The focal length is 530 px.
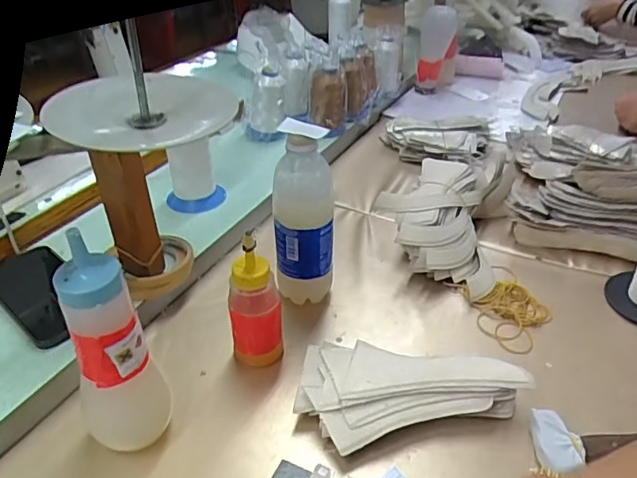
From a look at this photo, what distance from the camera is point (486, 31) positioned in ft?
4.270

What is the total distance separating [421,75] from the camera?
43.93 inches

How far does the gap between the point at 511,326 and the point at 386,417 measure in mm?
203

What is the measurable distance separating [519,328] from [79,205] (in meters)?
0.560

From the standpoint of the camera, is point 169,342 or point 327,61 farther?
point 327,61

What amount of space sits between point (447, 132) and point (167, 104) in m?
0.618

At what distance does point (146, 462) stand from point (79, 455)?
0.191 ft

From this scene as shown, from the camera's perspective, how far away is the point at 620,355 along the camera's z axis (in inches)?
21.65

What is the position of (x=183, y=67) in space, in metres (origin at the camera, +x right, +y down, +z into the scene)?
(-0.302, -0.383, 1.177)

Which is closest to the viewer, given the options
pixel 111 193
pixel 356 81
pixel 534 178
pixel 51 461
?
pixel 51 461

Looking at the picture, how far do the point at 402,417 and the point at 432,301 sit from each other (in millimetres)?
181

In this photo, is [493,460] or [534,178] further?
[534,178]

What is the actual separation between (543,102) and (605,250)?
19.86 inches

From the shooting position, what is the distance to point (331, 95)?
0.847 m

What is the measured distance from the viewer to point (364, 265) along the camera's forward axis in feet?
2.156

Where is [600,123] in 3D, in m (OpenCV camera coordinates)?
(0.578, -0.236, 1.079)

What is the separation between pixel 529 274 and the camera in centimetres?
64.7

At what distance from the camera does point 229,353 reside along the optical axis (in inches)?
21.09

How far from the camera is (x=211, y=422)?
48.0 cm

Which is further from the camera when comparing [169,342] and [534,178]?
[534,178]

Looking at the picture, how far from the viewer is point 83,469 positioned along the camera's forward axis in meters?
0.439

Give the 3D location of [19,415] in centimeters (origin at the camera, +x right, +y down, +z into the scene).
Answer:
(-26.3, 15.5, 46.3)

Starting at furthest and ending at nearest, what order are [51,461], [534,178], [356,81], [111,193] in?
[356,81] > [534,178] > [111,193] > [51,461]
